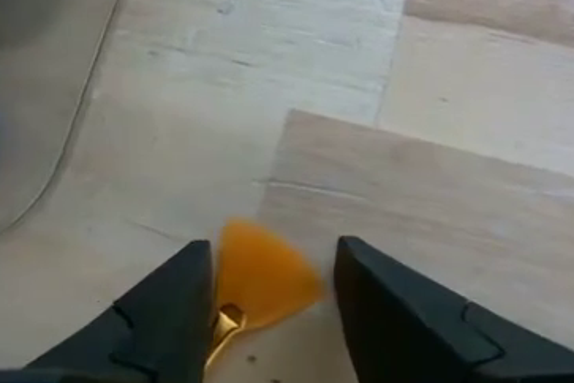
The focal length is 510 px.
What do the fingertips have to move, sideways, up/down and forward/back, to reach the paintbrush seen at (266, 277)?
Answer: Move the gripper 0.5 cm left, 0.1 cm down and 0.4 cm back.
